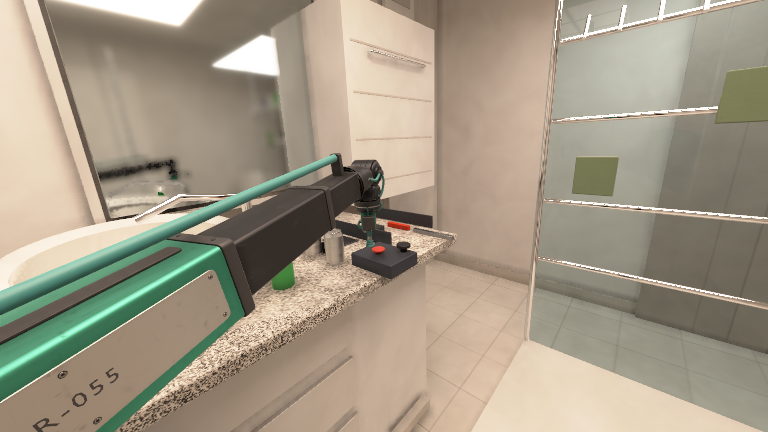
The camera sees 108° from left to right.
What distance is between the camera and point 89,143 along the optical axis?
1.015 m

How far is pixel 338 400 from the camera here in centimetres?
95.2

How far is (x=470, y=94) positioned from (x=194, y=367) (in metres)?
2.654

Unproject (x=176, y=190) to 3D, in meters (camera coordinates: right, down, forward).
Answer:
(-0.903, -0.111, 1.227)

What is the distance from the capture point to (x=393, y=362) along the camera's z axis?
119.6cm

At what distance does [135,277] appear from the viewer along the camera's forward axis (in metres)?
0.246

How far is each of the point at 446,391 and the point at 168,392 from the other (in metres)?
1.370

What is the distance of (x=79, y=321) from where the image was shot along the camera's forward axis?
0.197 meters

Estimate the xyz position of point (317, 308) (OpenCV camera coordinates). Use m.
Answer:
(-0.172, 0.239, 0.727)

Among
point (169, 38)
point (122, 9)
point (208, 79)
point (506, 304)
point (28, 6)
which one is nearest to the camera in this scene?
point (28, 6)

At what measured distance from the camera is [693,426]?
1.220 meters

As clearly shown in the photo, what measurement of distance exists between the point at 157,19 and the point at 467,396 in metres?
2.184

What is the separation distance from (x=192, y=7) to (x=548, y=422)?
2.373 meters

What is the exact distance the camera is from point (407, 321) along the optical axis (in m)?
1.234

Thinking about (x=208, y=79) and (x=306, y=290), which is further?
(x=208, y=79)

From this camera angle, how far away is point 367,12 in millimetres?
1452

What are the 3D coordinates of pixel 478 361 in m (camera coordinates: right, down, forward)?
(0.564, 0.868, 1.681)

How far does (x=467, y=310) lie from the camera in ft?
7.157

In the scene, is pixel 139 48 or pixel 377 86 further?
pixel 377 86

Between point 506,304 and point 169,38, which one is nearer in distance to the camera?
point 169,38

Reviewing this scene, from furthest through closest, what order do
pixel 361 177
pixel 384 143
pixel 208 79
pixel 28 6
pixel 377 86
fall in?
pixel 384 143
pixel 377 86
pixel 208 79
pixel 28 6
pixel 361 177

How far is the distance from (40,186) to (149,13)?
29.40 inches

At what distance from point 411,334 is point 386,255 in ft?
1.799
